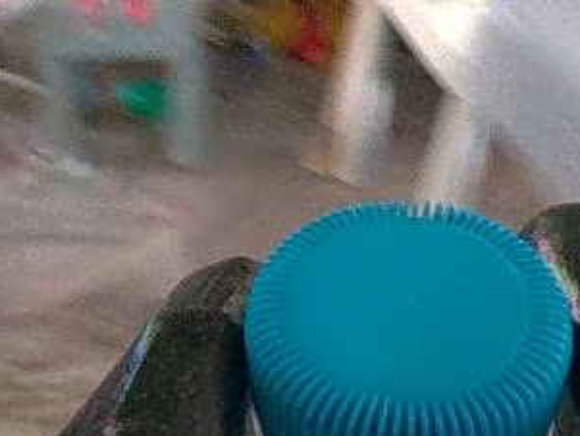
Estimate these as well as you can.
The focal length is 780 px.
farther target (pixel (249, 282), pixel (395, 6)): Pixel (395, 6).
camera-to-pixel (357, 217) distance: 3.4 inches.
camera range to pixel (87, 406): 2.8 inches.
line length pixel (405, 311) to pixel (87, 406): 1.2 inches.
